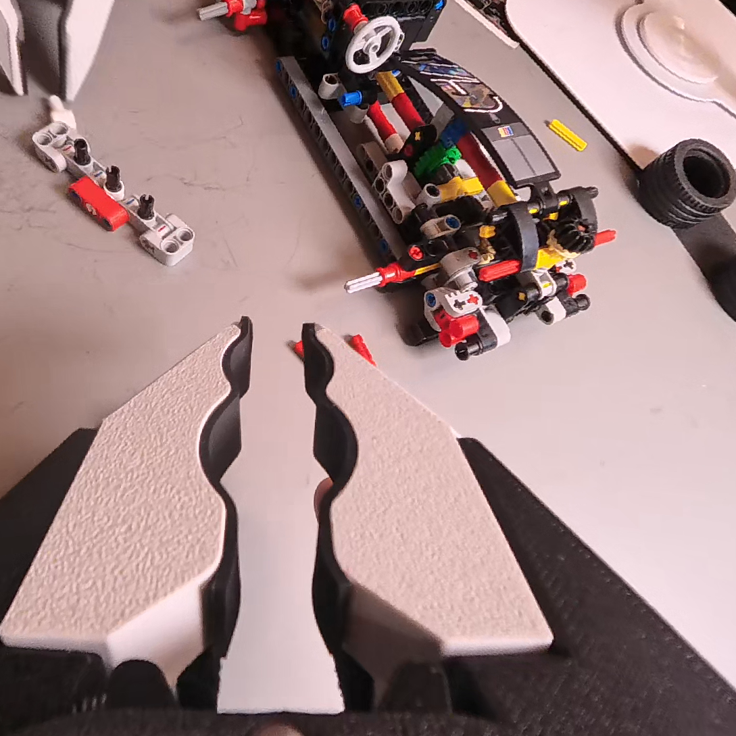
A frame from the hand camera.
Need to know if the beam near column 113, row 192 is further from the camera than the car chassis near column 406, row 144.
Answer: No
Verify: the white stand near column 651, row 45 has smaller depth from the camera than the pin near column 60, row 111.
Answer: No
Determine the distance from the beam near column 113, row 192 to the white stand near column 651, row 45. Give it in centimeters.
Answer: 36.0
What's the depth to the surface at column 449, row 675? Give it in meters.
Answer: 0.064
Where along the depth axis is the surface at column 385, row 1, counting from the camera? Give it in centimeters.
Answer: 23.1
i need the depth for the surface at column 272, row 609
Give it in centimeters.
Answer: 16.9
